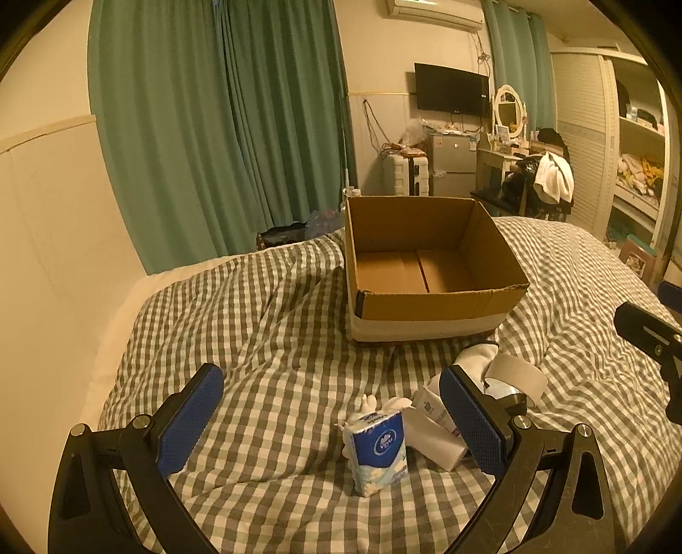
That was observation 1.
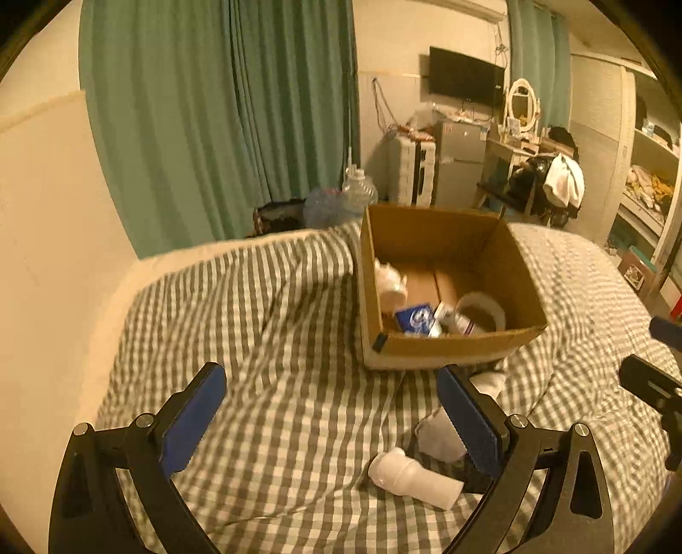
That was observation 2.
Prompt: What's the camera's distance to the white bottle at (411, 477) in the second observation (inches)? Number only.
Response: 7.8

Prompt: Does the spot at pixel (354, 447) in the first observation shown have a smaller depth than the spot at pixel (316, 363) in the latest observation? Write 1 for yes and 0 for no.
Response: 1

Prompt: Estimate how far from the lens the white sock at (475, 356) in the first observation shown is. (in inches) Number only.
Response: 11.0

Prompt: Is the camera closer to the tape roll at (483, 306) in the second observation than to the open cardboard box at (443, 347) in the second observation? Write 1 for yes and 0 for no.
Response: 0

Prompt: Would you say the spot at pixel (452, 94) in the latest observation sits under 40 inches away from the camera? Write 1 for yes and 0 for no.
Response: 0

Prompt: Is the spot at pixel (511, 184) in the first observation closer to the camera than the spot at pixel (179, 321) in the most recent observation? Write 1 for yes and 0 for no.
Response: 0

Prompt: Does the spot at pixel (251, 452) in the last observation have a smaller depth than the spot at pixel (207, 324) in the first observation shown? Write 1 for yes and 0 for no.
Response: 1

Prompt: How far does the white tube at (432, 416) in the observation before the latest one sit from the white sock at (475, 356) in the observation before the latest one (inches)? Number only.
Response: 4.2

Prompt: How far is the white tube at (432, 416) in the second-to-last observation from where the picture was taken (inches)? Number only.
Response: 8.7

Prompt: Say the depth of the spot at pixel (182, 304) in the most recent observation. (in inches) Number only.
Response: 15.9

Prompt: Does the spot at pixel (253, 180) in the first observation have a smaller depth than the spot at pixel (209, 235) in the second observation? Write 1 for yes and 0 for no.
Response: 0

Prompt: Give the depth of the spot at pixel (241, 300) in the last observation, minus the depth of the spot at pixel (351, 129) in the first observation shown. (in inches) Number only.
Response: -54.0

